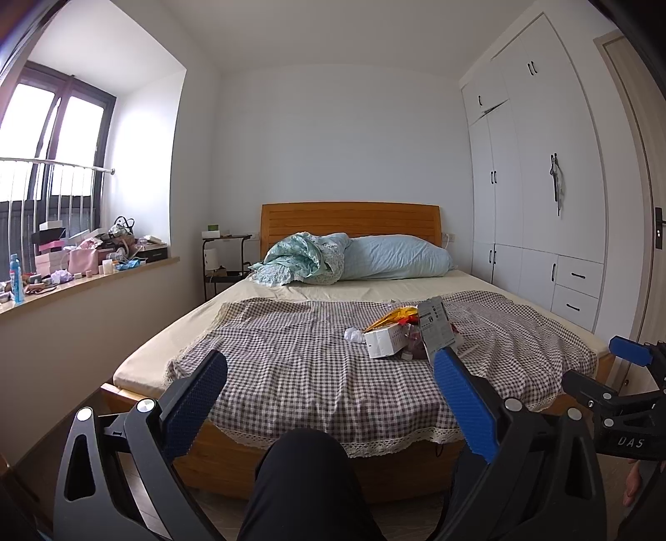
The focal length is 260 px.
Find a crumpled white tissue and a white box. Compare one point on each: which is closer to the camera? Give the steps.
Crumpled white tissue: at (354, 334), depth ≈ 76.5 cm
White box: at (386, 340), depth ≈ 62.8 cm
Compare the depths: 62.8 < 76.5
Closer: white box
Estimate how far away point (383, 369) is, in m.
0.597
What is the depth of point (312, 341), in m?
0.767
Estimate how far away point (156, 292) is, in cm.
151.3
